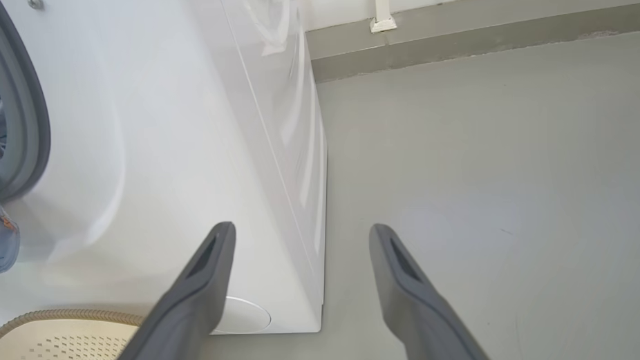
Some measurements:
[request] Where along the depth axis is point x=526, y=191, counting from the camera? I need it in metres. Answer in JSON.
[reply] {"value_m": 0.535}
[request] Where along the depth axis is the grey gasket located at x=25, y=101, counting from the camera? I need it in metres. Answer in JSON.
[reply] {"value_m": 0.215}
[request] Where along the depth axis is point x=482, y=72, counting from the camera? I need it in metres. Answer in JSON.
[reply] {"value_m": 0.786}
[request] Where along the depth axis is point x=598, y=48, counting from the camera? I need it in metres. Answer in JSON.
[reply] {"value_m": 0.767}
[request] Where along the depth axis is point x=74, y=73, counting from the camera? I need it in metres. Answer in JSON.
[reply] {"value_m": 0.202}
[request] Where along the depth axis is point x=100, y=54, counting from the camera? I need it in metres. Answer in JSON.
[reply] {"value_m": 0.178}
